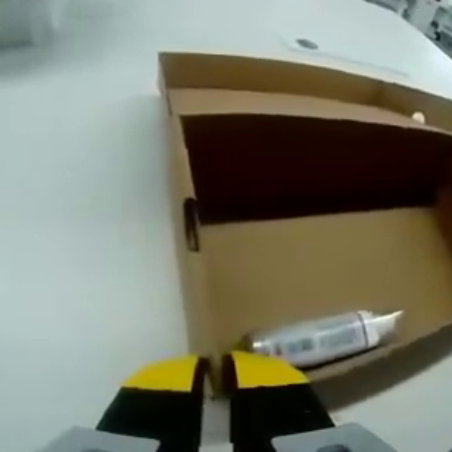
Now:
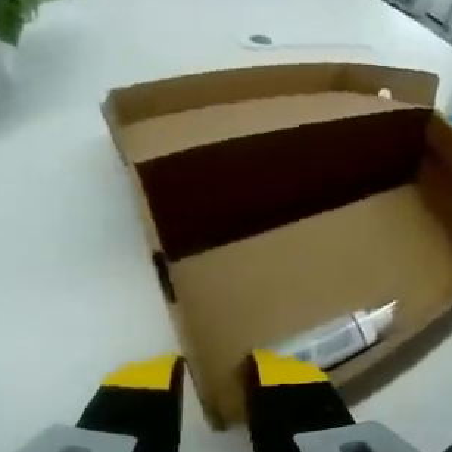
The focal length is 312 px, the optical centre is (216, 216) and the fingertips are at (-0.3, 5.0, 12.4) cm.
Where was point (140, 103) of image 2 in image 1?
[187, 71]
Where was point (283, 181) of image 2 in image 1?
[314, 172]
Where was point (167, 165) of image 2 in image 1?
[211, 125]
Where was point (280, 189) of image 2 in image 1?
[310, 179]
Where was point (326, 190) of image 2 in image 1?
[350, 192]
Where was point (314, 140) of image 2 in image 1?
[351, 139]
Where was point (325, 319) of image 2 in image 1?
[330, 315]
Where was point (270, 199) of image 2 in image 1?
[298, 186]
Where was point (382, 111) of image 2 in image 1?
[417, 127]
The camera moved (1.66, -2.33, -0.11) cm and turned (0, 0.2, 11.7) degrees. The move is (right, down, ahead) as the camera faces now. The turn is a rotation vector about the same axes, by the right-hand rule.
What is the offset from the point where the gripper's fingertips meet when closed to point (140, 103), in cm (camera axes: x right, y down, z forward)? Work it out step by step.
Same point in image 1: (187, 71)
Lens distortion: too large to triangulate
Depth by eye ≈ 30.7 cm
Right of the camera ≈ -8.0 cm
Down from the camera ≈ -11.9 cm
Offset = (right, down, depth) - fingertips = (-8.0, -11.9, 30.7) - (-0.3, 5.0, 12.4) = (-7.7, -16.9, 18.3) cm
Between the fingers? no
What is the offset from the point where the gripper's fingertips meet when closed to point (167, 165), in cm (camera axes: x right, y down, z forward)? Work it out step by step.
Same point in image 1: (211, 125)
Lens distortion: small
Without the rotation = (211, 125) rotated by (0, -0.2, -11.7) degrees = (192, 128)
Disparity in y = 128 - 165 = -37 px
Pixels from centre = 128 - 216 = -88 px
Depth = (focal length * move down - pixels from centre * move ahead) / disparity = (312 * (-2.33) - (-88) * (-0.11)) / (-37) = (-726.96 - 9.68) / (-37) = -736.64 / (-37) = 19.9 cm
Right of the camera = (x - centre x) * depth / focal length = (167 - 216) * 19.9 / 312 = -3.1 cm
Down from the camera = (y - centre y) * depth / focal length = (165 - 216) * 19.9 / 312 = -3.3 cm
Offset = (right, down, depth) - fingertips = (-3.1, -3.3, 19.9) - (-0.3, 5.0, 12.4) = (-2.8, -8.3, 7.5) cm
Between the fingers? no
